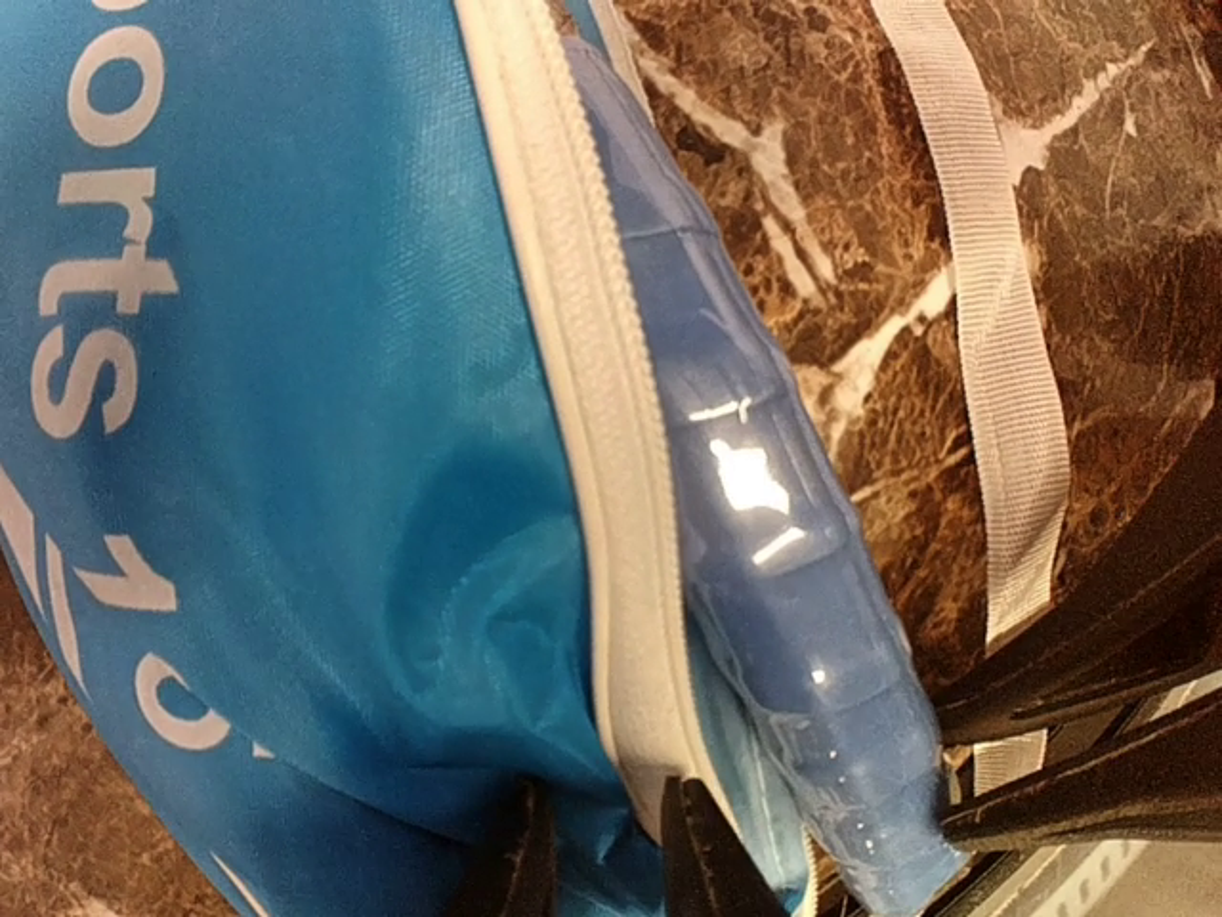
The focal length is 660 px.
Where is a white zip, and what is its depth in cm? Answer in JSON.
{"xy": [548, 172], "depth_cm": 6.2}
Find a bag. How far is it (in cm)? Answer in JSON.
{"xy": [350, 428], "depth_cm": 6.7}
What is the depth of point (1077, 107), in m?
0.11
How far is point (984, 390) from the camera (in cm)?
11.3
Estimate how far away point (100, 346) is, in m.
0.06
